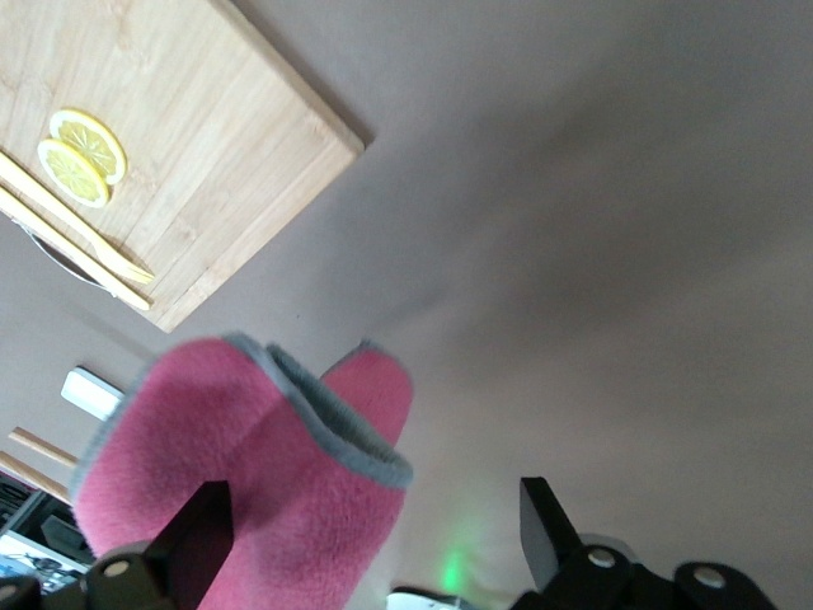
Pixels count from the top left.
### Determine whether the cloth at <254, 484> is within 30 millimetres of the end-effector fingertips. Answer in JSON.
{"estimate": false}

